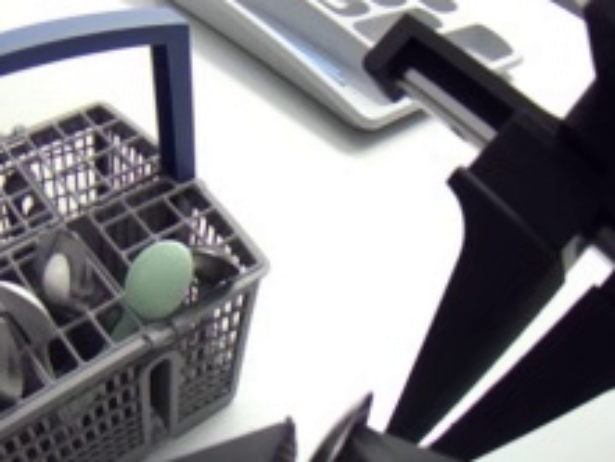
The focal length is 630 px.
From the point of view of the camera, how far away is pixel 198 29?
64.0cm

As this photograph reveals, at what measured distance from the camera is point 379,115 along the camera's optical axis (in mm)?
530

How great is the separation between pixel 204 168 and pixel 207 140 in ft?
0.117

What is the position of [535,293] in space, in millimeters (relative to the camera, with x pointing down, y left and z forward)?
(13, -50, 132)

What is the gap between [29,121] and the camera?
0.494m

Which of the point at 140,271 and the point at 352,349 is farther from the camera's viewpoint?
the point at 352,349

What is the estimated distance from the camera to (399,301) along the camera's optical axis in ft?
1.414

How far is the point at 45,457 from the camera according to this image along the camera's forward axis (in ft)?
0.779

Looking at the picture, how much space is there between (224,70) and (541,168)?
49.3 centimetres

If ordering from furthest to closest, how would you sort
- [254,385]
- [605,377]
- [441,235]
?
1. [441,235]
2. [254,385]
3. [605,377]

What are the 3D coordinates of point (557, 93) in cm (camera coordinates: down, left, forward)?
(-16.8, -29.8, 70.1)

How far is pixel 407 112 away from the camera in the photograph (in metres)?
0.556

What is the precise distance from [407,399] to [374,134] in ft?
1.427

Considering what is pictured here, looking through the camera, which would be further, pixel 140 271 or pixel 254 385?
pixel 254 385

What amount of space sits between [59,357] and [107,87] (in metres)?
0.365

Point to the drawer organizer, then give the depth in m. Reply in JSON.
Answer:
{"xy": [285, 59], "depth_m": 0.564}

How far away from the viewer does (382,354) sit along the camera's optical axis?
1.303 ft

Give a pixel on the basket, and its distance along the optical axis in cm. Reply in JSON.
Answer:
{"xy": [54, 441], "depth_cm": 23.6}

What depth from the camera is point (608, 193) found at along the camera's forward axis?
12.8 centimetres
